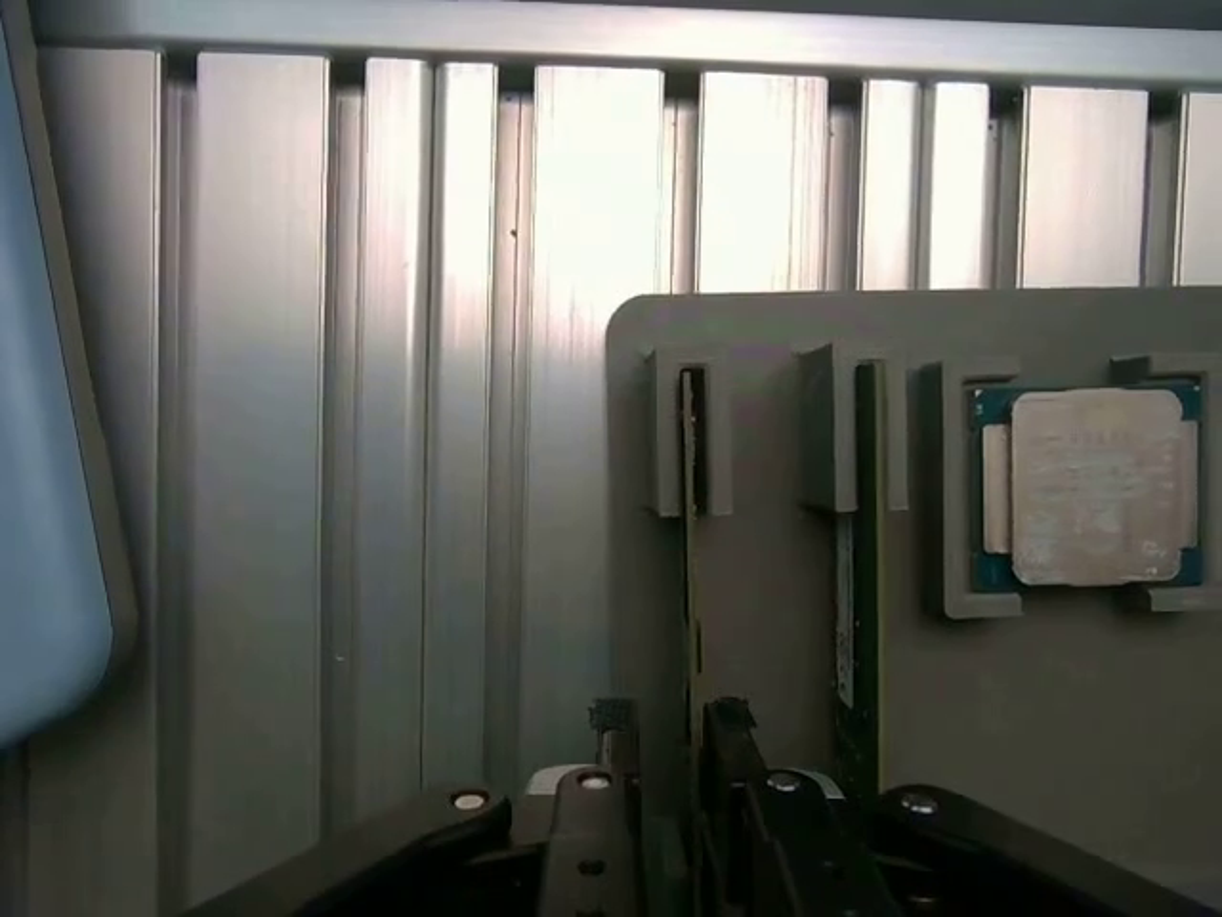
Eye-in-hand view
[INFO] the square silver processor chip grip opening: 4 cm
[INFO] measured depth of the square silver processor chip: 16 cm
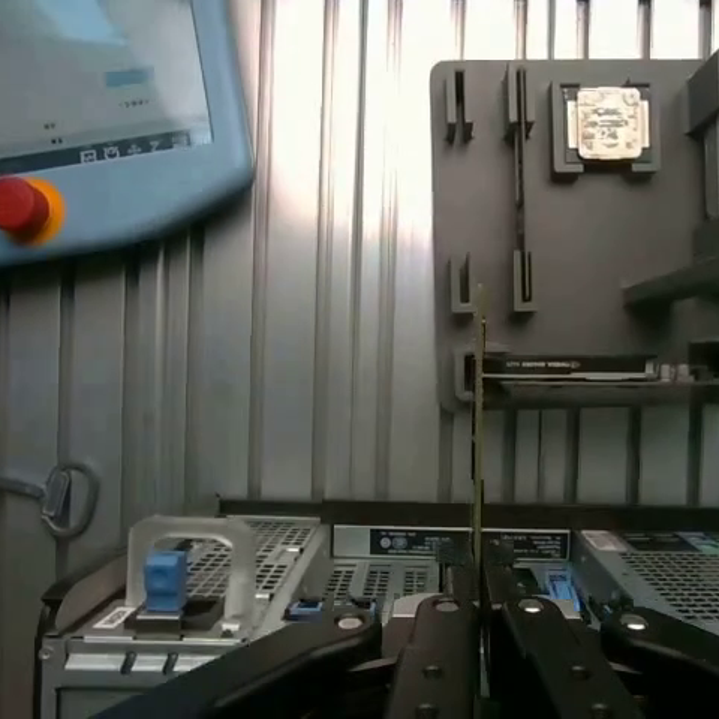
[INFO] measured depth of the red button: 30 cm
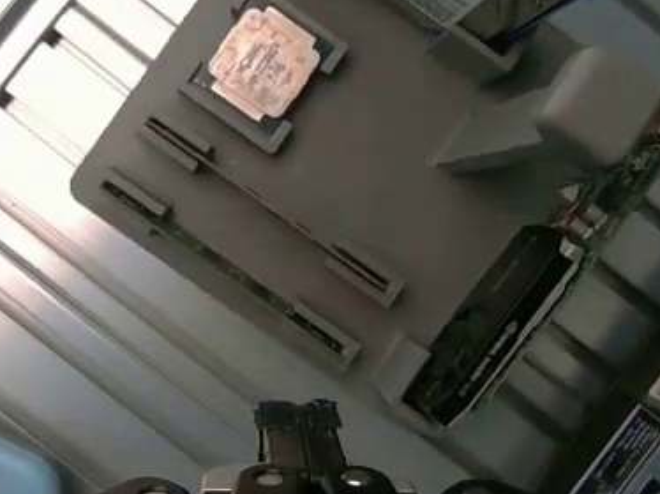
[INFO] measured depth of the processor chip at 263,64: 33 cm
